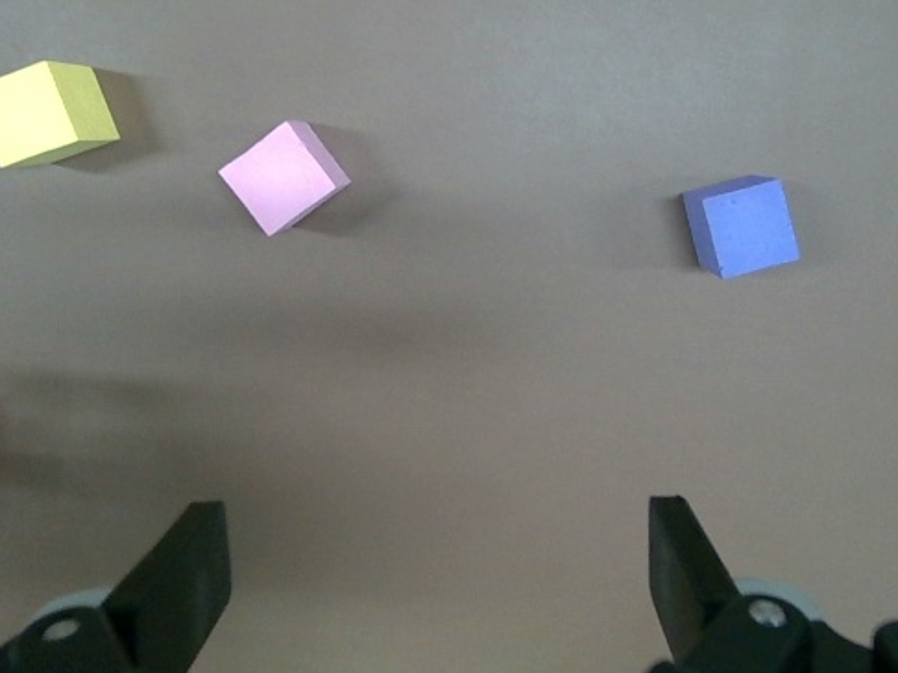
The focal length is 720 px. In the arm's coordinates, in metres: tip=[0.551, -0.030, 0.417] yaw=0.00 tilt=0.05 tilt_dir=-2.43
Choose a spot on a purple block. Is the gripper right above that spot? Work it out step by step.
Purple block: pixel (740, 220)
Spot straight below the gripper: (489, 244)
Gap right in the picture ≈ 0.182 m
Gap up in the picture ≈ 0.024 m
Picture right, in the arm's axes = (cos(yaw), sin(yaw)) = (cos(0.00), sin(0.00)) = (1.000, 0.000)
Picture up, in the arm's axes = (-sin(yaw), cos(yaw)) = (0.000, 1.000)
Move = gap right × picture right + gap up × picture up = 0.182 × (1.000, 0.000) + 0.024 × (0.000, 1.000) = (0.182, 0.024) m
Goal = tip + move = (0.551, -0.030) + (0.182, 0.024) = (0.733, -0.006) m
Distance to move = √(0.182² + 0.024²) = 0.184 m
Lined up (within 0.02 m)? 0.184 ≥ 0.02, so no
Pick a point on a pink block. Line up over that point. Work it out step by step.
Pink block: pixel (285, 174)
Spot straight below the gripper: (489, 244)
Gap right in the picture ≈ -0.143 m
Gap up in the picture ≈ 0.060 m
Picture right, in the arm's axes = (cos(yaw), sin(yaw)) = (cos(0.00), sin(0.00)) = (1.000, 0.000)
Picture up, in the arm's axes = (-sin(yaw), cos(yaw)) = (0.000, 1.000)
Move = gap right × picture right + gap up × picture up = -0.143 × (1.000, 0.000) + 0.060 × (0.000, 1.000) = (-0.143, 0.060) m
Goal = tip + move = (0.551, -0.030) + (-0.143, 0.060) = (0.408, 0.030) m
Distance to move = √((-0.143)² + 0.060²) = 0.155 m
Already lined up (within 0.02 m)? 0.155 ≥ 0.02, so no
